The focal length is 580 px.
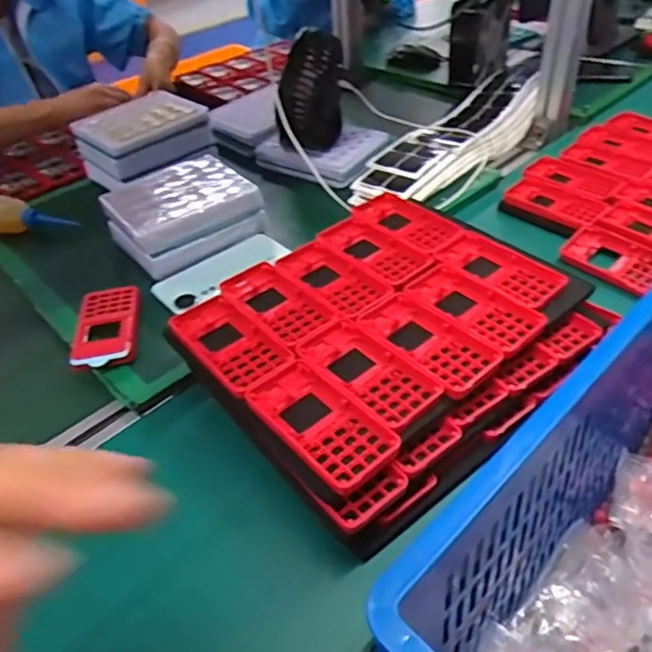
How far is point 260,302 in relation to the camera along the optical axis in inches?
23.07

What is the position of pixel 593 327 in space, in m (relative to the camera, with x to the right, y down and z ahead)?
(0.260, 0.001, 0.564)

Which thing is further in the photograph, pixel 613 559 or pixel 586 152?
pixel 586 152

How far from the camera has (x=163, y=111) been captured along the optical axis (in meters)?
0.850

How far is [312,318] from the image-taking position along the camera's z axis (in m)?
0.548

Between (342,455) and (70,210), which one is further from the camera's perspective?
(70,210)

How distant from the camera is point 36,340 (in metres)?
0.764

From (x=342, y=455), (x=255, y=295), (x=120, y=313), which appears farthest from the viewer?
(x=120, y=313)

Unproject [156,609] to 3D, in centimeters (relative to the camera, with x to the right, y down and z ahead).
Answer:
(-12.0, 20.0, 40.9)

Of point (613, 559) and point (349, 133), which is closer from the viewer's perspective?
point (613, 559)

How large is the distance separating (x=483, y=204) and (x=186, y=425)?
51.2 centimetres

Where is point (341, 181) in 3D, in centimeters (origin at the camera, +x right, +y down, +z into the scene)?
(2.3, -20.8, 83.2)

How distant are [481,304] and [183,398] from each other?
306 millimetres

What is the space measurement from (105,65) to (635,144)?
105.0 centimetres

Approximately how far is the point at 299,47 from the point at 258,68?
521 mm

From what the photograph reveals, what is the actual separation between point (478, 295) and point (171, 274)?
363 mm

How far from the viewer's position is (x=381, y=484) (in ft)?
1.470

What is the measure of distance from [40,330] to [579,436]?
64.8 cm

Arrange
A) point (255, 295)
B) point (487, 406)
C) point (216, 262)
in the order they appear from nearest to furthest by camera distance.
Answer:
point (487, 406)
point (255, 295)
point (216, 262)

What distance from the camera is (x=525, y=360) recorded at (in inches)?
21.02

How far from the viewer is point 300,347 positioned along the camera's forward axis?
51.4 centimetres

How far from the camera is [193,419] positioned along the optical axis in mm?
561

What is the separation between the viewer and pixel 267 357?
51.6cm
